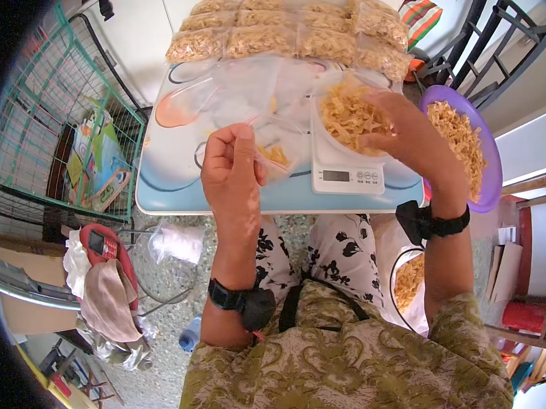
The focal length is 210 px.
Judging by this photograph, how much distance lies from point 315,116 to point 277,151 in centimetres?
11.8

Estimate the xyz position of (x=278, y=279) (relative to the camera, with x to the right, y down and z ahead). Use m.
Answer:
(0.009, 0.158, 0.425)

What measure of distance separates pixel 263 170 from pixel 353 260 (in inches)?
11.64

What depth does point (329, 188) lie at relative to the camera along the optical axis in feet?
1.111

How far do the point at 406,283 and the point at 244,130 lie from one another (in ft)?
2.148

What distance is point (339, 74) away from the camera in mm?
378

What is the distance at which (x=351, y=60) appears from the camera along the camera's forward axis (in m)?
0.386

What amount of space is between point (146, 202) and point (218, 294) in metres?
0.229

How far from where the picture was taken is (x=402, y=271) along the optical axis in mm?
551

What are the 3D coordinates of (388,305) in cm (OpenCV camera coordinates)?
(28.5, 26.0, 43.1)

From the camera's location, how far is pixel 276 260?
1.420 feet

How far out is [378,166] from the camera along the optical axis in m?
0.348

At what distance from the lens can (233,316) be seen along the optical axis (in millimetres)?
248

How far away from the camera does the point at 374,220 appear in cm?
52.2

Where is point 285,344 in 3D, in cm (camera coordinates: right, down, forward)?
(1.1, 18.5, 23.4)

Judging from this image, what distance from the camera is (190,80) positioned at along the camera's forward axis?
0.380m
